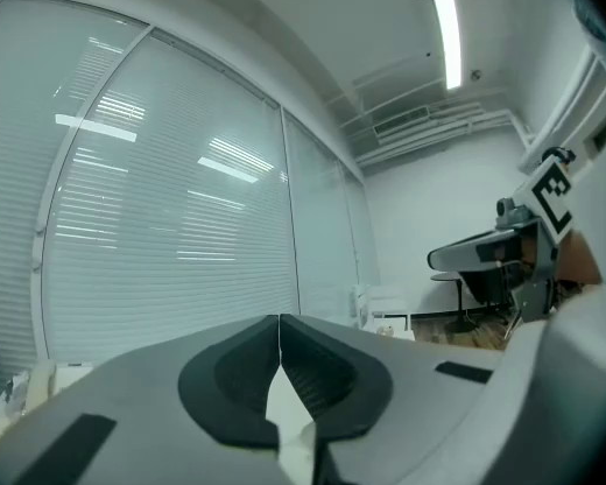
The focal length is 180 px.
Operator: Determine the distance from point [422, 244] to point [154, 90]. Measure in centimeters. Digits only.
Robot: 371.3
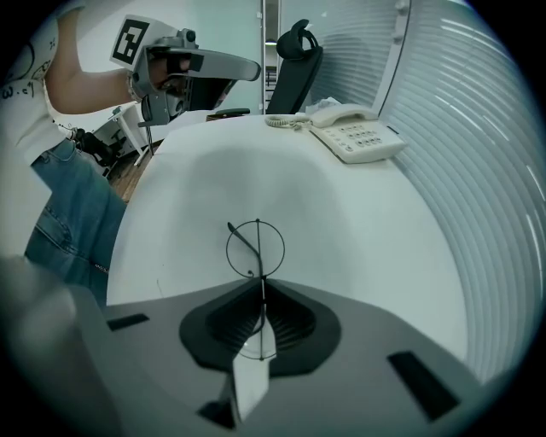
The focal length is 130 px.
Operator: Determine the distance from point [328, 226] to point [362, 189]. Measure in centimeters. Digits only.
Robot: 10.9
